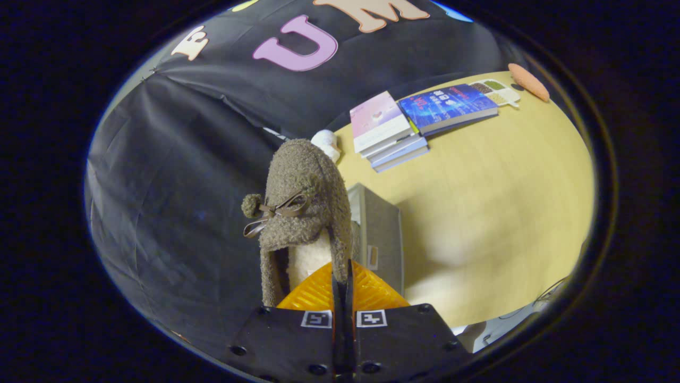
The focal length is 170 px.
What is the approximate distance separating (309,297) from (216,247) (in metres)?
0.615

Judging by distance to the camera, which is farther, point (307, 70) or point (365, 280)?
point (307, 70)

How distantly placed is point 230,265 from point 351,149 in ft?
2.214

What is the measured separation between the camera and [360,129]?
17.93 inches

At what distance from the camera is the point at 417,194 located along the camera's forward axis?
382 mm

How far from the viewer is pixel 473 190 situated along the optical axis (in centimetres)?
29.5

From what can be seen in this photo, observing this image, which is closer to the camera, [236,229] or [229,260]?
[229,260]

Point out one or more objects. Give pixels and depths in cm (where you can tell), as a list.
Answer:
- wooden table [494, 197]: 25.6 cm
- grey storage box [380, 229]: 27.2 cm
- small white divided tray [496, 90]
- fuzzy brown shoe [303, 197]
- blue book [449, 106]: 33.7 cm

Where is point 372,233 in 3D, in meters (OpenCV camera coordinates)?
(0.042, 0.059, 0.247)

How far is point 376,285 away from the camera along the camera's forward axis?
101 millimetres

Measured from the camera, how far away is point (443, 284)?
261 mm

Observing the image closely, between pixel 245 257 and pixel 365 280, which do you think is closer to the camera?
pixel 365 280

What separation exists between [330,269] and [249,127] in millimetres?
888

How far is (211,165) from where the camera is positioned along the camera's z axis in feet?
1.778

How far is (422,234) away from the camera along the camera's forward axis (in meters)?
0.337

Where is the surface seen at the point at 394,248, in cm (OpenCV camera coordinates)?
(9.5, 10.8, 30.7)

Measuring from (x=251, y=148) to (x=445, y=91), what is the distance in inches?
33.15

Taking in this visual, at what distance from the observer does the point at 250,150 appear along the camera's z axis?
0.715 metres
